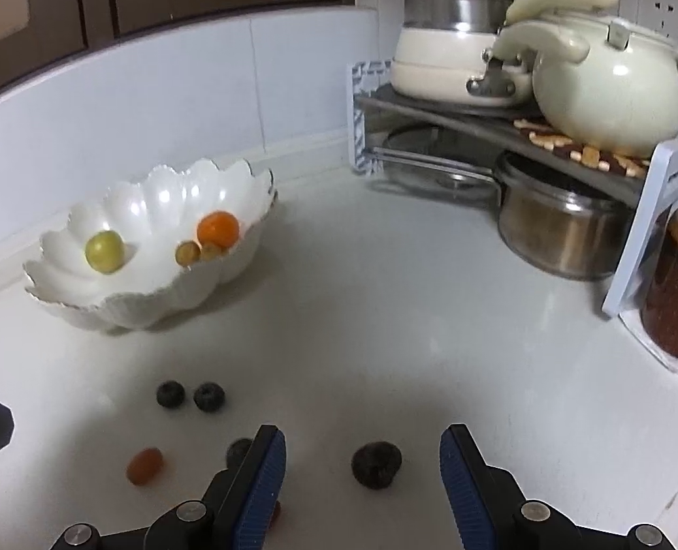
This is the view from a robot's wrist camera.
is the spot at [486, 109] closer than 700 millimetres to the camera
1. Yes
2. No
1
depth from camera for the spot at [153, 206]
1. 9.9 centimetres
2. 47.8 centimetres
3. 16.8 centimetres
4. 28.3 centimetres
2
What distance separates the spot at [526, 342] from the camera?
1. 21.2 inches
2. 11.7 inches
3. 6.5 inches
2
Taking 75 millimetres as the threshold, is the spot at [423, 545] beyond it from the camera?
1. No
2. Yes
2
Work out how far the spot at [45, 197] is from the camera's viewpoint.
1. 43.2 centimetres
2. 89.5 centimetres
1
